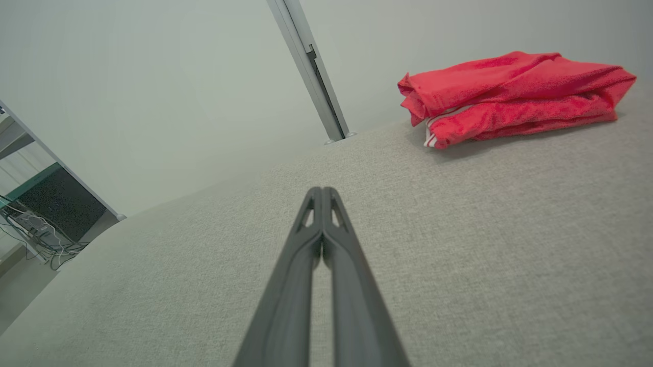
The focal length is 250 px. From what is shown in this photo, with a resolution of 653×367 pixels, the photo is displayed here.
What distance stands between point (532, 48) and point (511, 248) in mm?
657

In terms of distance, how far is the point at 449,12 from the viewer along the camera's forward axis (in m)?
0.557

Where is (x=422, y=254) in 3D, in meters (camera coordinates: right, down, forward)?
(0.078, 0.060, 0.199)

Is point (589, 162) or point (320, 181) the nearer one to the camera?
point (589, 162)

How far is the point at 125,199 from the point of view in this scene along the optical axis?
3.283ft

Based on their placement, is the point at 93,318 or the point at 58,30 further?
the point at 58,30

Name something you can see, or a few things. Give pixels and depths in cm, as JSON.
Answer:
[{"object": "garment", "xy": [515, 97], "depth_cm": 24.2}]

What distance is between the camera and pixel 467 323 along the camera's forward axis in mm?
152

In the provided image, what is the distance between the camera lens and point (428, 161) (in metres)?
0.288

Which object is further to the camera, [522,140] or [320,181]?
[320,181]

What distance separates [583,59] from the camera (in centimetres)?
57.5

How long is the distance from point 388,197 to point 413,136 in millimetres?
133

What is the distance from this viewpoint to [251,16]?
59.6 cm

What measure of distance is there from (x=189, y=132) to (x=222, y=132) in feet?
0.369

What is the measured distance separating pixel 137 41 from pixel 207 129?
0.284 m

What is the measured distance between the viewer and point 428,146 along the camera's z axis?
0.293 metres

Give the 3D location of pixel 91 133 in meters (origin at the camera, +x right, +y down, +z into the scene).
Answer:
(-0.800, -0.157, 0.827)

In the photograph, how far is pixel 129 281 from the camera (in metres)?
0.337
